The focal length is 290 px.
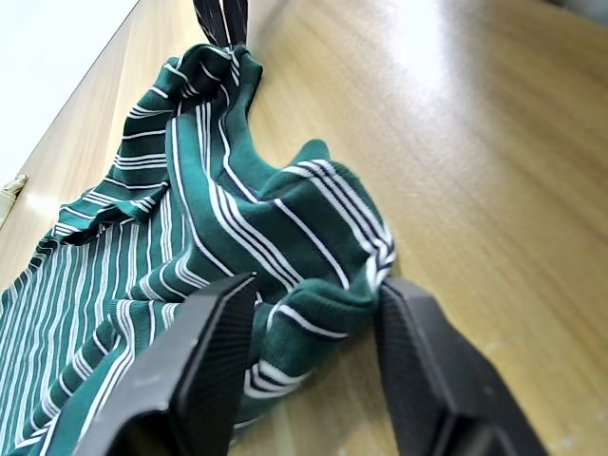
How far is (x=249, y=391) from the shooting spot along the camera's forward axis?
94mm

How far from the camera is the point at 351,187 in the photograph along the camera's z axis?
0.112 m

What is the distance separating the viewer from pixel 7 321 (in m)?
0.315

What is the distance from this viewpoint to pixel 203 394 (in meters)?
0.061

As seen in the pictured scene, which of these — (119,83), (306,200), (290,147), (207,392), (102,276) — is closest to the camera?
(207,392)

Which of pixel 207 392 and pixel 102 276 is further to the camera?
pixel 102 276

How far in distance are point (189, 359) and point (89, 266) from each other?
24.0 centimetres

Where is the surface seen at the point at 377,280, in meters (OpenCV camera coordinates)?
(0.021, 0.011, 0.090)

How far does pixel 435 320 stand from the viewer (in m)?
0.066

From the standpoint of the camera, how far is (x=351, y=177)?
0.115 m

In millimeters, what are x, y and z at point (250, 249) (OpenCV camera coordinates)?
(-26, 1, 125)

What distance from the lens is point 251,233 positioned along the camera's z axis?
0.410 ft

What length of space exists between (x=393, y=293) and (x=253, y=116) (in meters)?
0.169

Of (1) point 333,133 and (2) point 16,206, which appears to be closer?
(1) point 333,133

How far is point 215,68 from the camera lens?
211 millimetres

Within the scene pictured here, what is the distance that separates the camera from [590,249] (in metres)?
0.080

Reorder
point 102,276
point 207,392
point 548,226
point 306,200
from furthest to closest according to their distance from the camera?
point 102,276, point 306,200, point 548,226, point 207,392

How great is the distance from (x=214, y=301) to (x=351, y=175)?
0.239 feet

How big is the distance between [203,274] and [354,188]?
81 millimetres

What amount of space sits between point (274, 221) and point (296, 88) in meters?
0.109

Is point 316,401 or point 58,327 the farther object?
point 58,327

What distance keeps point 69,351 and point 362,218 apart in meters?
0.220

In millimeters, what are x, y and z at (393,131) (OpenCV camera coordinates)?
(38, -52, 129)
